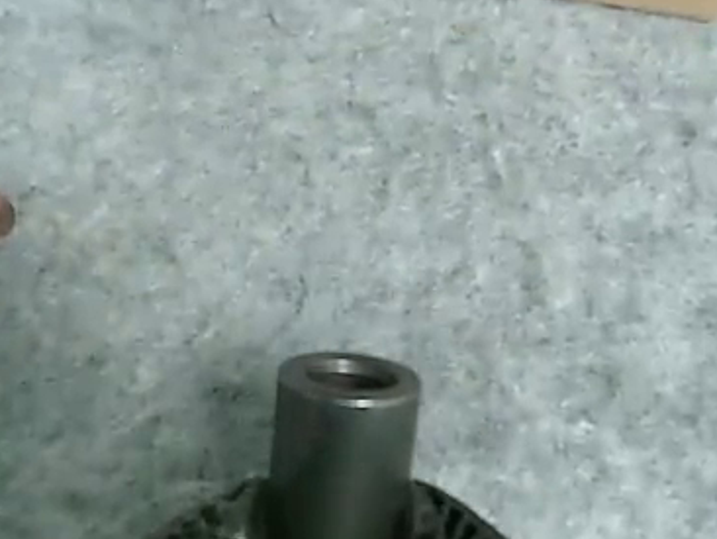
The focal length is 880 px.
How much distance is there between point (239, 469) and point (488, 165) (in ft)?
0.28

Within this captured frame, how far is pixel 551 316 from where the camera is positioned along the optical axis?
169 millimetres

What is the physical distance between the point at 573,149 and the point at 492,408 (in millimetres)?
66

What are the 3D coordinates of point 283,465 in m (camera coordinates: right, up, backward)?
(-0.010, -0.025, -0.112)

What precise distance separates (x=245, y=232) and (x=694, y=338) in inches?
3.57

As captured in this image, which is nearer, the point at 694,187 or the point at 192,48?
the point at 694,187

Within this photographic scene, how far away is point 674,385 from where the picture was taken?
16.0cm

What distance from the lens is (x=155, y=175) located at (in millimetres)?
193

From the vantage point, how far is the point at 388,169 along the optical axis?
0.629ft

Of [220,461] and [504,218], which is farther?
[504,218]

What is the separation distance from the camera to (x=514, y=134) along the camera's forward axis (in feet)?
0.64

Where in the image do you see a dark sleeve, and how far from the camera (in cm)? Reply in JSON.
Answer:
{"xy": [345, 465], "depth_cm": 10.7}

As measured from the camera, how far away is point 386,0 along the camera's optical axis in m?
0.22

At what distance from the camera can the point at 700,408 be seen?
15.7 centimetres

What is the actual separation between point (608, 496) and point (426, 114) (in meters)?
0.09

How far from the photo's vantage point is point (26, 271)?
179mm

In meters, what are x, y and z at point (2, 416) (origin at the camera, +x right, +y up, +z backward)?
(-0.065, -0.027, -0.161)

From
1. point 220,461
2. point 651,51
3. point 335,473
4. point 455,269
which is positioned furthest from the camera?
point 651,51
